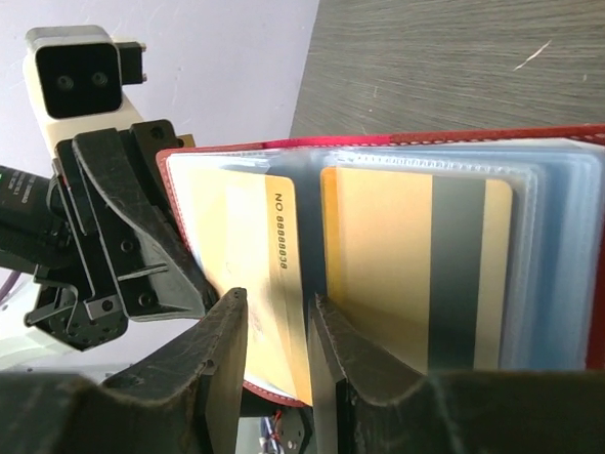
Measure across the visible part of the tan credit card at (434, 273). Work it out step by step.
True size ~ 5.0 cm
Edges: (326, 264), (505, 280)
Apparent size = sqrt((505 - 326)**2 + (280 - 264)**2) = 180 px
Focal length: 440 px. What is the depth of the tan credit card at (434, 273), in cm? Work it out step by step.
Depth = focal length * true size / apparent size = 440 * 5.0 / 180 = 12.2 cm
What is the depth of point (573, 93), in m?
0.23
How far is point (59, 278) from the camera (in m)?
0.32
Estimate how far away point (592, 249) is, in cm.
8.9
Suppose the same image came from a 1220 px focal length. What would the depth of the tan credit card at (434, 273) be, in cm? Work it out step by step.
Depth = focal length * true size / apparent size = 1220 * 5.0 / 180 = 33.9 cm
